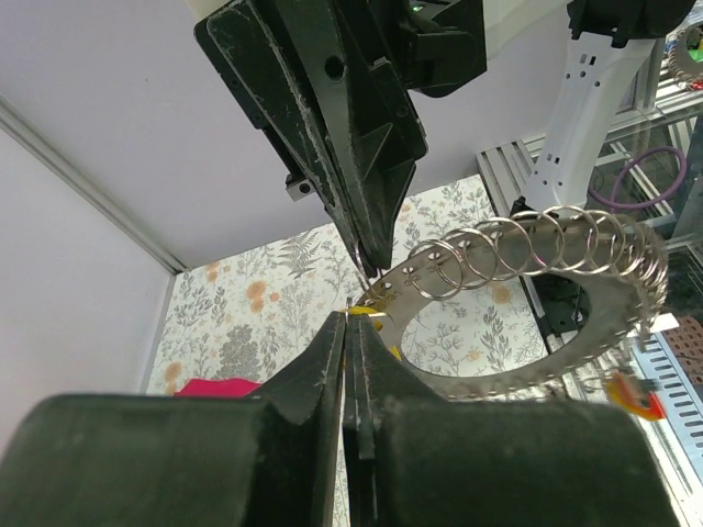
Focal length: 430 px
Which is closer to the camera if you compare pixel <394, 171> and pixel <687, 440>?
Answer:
Pixel <394, 171>.
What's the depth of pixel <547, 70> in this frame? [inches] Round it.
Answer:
28 in.
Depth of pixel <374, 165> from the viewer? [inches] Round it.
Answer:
8 in.
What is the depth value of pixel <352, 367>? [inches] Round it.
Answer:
4 in.
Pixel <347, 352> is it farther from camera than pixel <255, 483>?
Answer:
Yes.
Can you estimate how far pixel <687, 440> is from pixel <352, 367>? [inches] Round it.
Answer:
21 in.
